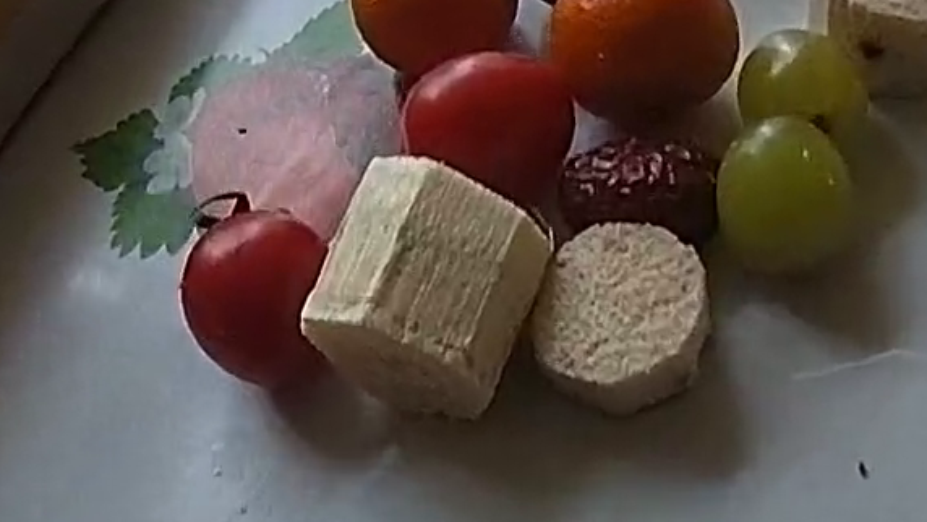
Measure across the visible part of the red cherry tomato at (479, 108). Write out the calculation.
True size ≈ 3.1 cm
Opposite edges: (418, 81), (568, 148)
Apparent size = sqrt((568 - 418)^2 + (148 - 81)^2) = 164 px
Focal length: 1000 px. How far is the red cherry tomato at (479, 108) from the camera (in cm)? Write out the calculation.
Depth = focal length * true size / apparent size = 1000 * 3.1 / 164 = 18.9 cm
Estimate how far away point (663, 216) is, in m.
0.17
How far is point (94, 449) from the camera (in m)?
0.20
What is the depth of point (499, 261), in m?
0.16
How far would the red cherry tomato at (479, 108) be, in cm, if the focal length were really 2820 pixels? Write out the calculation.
Depth = focal length * true size / apparent size = 2820 * 3.1 / 164 = 53.3 cm
